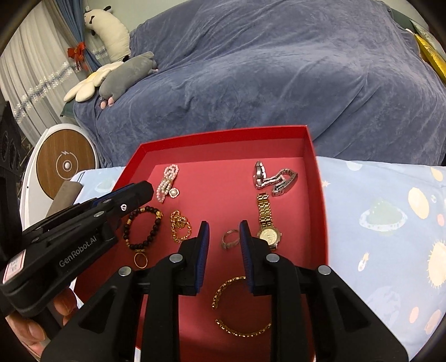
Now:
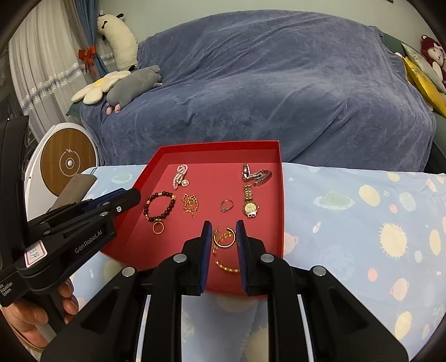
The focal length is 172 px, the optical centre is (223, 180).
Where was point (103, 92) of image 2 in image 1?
[95, 87]
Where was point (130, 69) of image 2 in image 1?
[123, 59]
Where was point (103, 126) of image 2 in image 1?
[98, 122]
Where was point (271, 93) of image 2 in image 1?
[280, 68]
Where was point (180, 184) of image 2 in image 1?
[167, 194]
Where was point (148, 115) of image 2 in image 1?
[142, 104]
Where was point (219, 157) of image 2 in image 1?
[220, 152]
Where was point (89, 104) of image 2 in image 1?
[82, 101]
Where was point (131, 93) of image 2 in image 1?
[124, 83]
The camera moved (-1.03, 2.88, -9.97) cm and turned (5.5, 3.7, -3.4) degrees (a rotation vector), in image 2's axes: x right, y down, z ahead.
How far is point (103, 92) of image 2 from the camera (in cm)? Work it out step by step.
Same point in image 1: (95, 87)
Lens distortion: too large to triangulate
Depth ~ 86.4 cm
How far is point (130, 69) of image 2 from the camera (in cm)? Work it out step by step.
Same point in image 1: (123, 59)
Lens distortion: too large to triangulate
Depth ~ 120.9 cm
